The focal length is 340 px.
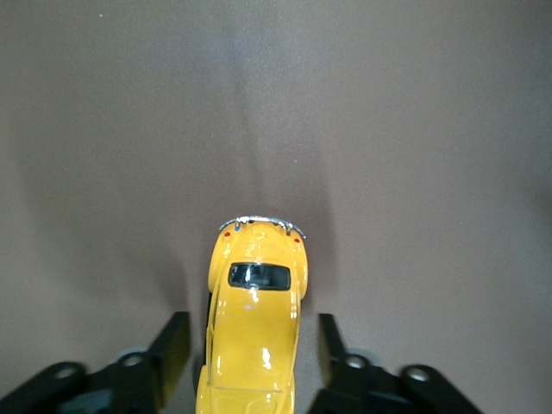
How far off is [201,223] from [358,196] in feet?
0.267

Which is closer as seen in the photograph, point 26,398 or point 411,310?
point 26,398

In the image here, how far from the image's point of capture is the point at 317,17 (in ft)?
0.541

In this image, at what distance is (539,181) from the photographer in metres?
0.180

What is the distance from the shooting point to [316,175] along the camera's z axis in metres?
0.171

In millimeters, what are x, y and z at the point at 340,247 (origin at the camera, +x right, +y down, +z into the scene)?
(32, 21, 174)

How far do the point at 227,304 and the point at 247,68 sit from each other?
11.2 cm

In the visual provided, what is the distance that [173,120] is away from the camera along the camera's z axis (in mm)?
163

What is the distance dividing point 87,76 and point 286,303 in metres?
0.142

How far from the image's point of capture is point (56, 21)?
15.6 centimetres

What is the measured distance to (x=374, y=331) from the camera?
0.587 feet

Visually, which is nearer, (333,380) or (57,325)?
(333,380)

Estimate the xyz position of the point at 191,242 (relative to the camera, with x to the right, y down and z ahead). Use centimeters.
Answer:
(-4.4, 1.7, 16.8)

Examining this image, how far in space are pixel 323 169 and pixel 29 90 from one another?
14.7 cm

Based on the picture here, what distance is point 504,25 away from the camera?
0.172 meters

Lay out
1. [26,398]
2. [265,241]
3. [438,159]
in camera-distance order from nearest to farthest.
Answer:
[26,398], [265,241], [438,159]

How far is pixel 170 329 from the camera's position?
137mm

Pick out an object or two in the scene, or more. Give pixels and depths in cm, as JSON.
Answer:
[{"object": "car", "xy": [255, 320], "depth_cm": 14.1}]
